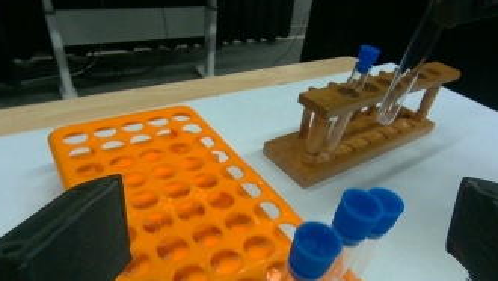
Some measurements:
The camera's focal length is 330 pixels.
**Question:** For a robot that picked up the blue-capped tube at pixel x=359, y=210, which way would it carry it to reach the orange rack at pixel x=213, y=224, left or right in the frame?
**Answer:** Left.

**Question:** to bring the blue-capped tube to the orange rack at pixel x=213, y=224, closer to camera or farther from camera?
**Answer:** Farther.

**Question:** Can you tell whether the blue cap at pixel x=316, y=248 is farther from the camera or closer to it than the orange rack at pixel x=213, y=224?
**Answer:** Closer.

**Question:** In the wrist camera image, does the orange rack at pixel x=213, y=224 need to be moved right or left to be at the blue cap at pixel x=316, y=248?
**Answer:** Right.

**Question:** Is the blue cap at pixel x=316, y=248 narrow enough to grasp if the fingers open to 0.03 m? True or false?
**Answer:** True.

